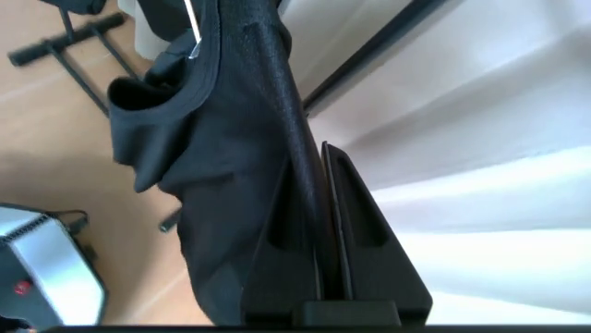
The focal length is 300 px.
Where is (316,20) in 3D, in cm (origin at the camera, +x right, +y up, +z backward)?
(4.8, 28.6, -58.7)

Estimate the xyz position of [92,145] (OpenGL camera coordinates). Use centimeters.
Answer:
(-67.8, 7.0, -101.1)

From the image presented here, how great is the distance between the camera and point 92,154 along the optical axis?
1.006 m

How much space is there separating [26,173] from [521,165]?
126.1cm

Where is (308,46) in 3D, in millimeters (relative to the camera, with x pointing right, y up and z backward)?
(36, 255, -638)

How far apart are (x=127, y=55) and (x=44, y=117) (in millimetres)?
352

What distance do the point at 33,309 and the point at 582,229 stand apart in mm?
1141

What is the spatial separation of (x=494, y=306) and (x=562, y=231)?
30.9 centimetres

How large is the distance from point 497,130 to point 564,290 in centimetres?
32.8

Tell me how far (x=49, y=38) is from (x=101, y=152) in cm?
43.0

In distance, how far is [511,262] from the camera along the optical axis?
0.570 meters

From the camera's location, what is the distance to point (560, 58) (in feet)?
1.156

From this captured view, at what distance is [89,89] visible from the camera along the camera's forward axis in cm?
103.5

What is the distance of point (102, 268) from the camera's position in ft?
3.125

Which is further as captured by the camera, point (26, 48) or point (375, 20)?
point (26, 48)

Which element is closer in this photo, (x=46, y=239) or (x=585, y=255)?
(x=585, y=255)

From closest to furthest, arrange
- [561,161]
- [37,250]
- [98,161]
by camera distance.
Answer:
[561,161], [37,250], [98,161]

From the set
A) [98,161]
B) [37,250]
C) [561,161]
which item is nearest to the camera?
[561,161]

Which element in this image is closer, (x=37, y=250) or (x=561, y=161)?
(x=561, y=161)

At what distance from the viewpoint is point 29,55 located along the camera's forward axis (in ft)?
3.210

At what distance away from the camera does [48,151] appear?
951mm

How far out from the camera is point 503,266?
23.29 inches

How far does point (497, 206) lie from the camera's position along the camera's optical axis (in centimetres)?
52.7
